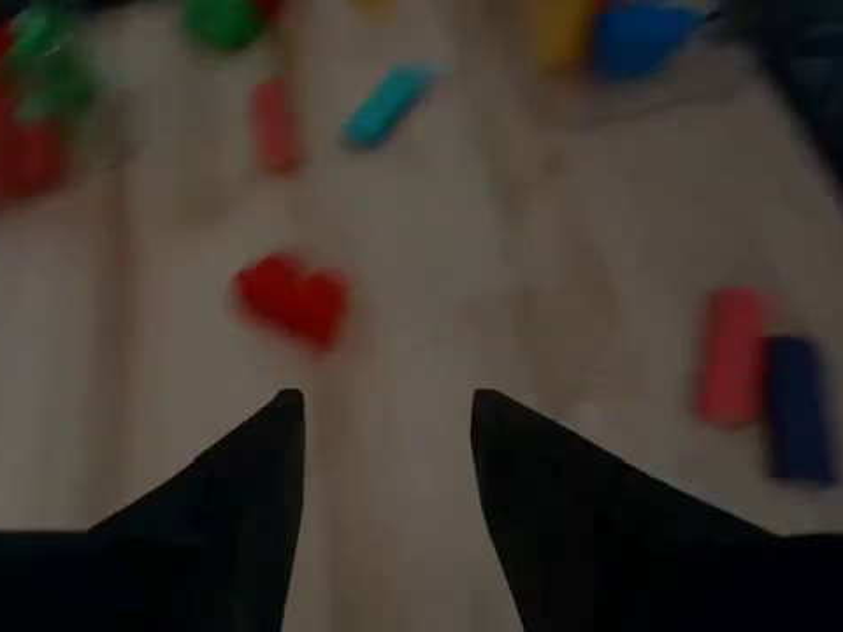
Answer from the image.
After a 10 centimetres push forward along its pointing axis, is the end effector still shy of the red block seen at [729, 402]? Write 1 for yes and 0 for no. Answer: 1
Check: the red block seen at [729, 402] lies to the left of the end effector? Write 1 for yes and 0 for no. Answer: 0
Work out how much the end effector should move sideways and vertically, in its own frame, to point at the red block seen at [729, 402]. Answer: right by 18.5 centimetres; down by 8.2 centimetres
